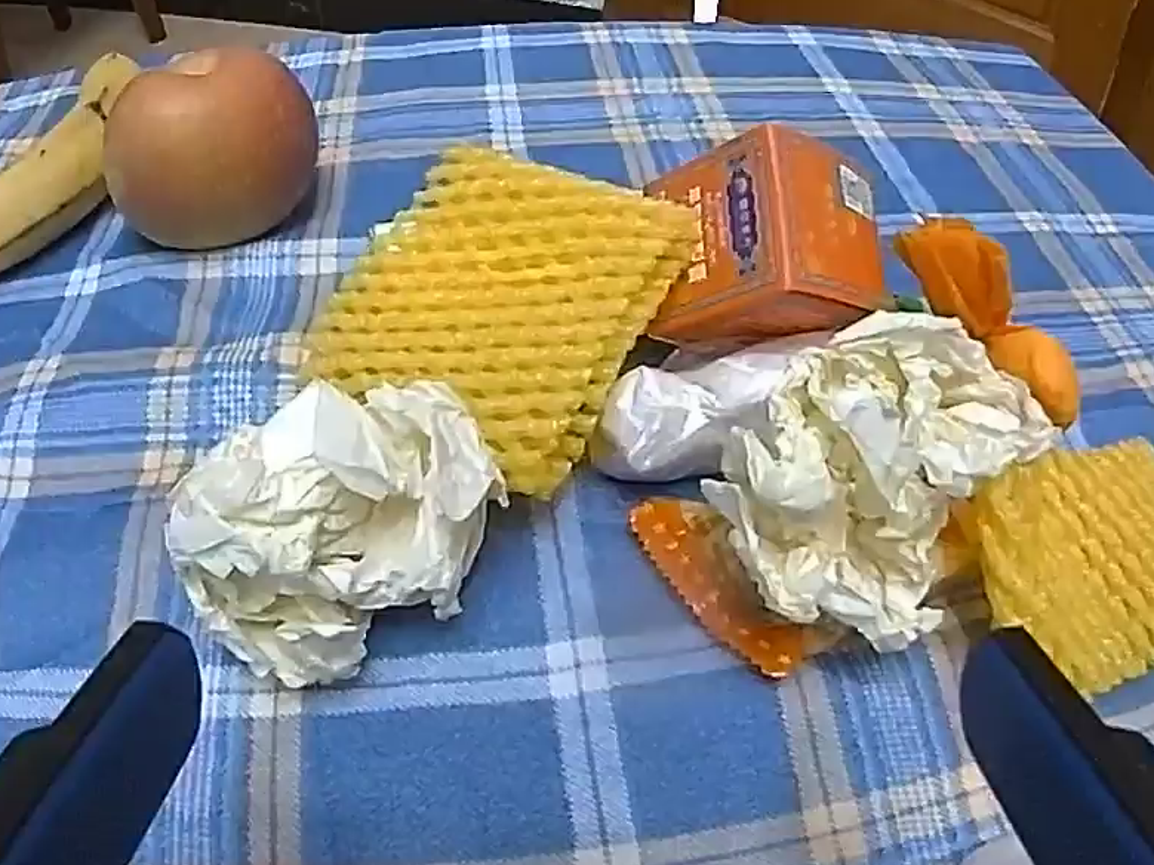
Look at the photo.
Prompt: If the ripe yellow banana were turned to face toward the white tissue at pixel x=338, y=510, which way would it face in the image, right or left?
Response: right

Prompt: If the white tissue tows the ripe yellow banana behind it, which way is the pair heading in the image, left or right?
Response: right

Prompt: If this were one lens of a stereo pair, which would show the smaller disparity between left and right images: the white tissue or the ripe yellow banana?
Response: the ripe yellow banana

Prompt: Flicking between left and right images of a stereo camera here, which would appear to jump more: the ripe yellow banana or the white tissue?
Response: the white tissue

